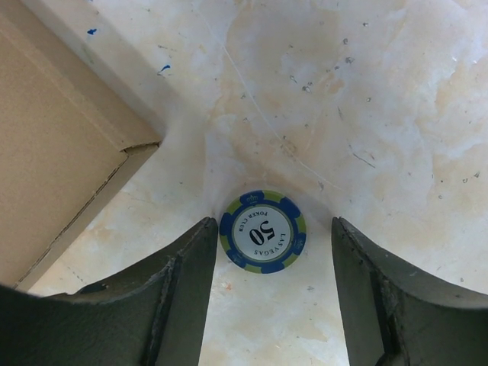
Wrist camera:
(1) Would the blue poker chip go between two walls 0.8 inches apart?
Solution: No.
